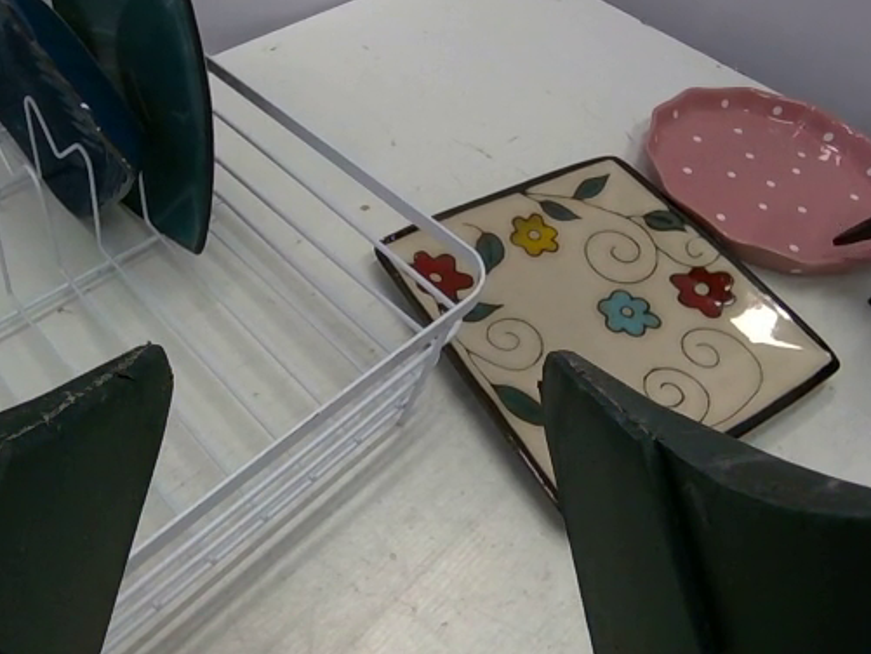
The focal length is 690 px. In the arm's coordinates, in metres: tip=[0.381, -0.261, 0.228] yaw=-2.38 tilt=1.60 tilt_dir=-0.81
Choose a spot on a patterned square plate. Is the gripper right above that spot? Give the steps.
Patterned square plate: pixel (604, 273)
Going straight down, the gripper lands at: (329, 629)
Offset right in the picture: about 0.169 m
Offset up in the picture: about 0.213 m
Picture right, in the arm's axes = (cos(yaw), sin(yaw)) = (cos(-2.38), sin(-2.38)) = (-0.724, -0.690)
Picture up, in the arm's axes = (-sin(yaw), cos(yaw)) = (0.690, -0.724)
Move = offset right * picture right + offset up * picture up = 0.169 * (-0.724, -0.690) + 0.213 * (0.690, -0.724) = (0.025, -0.271) m
New position = tip + move = (0.381, -0.261) + (0.025, -0.271) = (0.406, -0.532) m
Distance to move = sqrt(0.025^2 + (-0.271)^2) = 0.272 m
Lined up (within 0.02 m)? 0.272 >= 0.02, so no
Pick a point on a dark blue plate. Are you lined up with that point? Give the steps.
Dark blue plate: pixel (16, 51)
Going straight down, the gripper lands at: (329, 629)
Offset right in the picture: about -0.184 m
Offset up in the picture: about 0.249 m
Picture right, in the arm's axes = (cos(yaw), sin(yaw)) = (cos(-2.38), sin(-2.38)) = (-0.724, -0.690)
Picture up, in the arm's axes = (-sin(yaw), cos(yaw)) = (0.690, -0.724)
Move = offset right * picture right + offset up * picture up = -0.184 * (-0.724, -0.690) + 0.249 * (0.690, -0.724) = (0.305, -0.053) m
New position = tip + move = (0.381, -0.261) + (0.305, -0.053) = (0.686, -0.314) m
Distance to move = sqrt(0.305^2 + (-0.053)^2) = 0.310 m
Lined up (within 0.02 m)? 0.310 >= 0.02, so no
